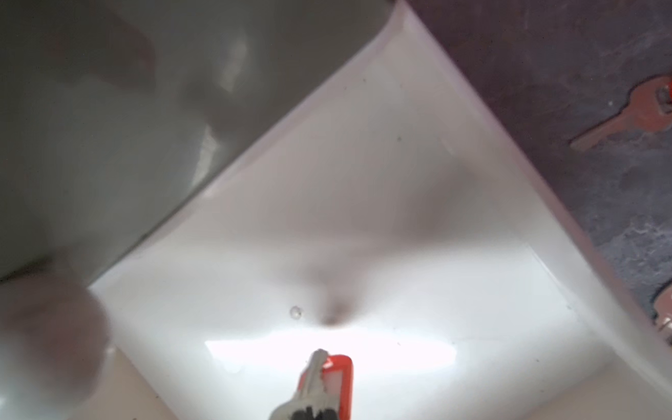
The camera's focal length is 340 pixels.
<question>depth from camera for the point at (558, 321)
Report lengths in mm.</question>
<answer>The point at (558, 321) appears at a camera distance of 148 mm.</answer>
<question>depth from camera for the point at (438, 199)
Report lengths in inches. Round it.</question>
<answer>In this image, the depth of the point at (438, 199) is roughly 6 in.</answer>
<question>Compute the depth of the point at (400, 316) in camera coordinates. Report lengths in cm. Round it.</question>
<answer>The z-distance from the camera to the point at (400, 316) is 15 cm.</answer>
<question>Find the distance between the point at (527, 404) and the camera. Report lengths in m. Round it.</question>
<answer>The camera is separated from the point at (527, 404) by 0.15 m.</answer>
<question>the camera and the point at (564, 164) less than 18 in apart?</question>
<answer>yes</answer>
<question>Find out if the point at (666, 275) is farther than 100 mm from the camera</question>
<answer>yes</answer>
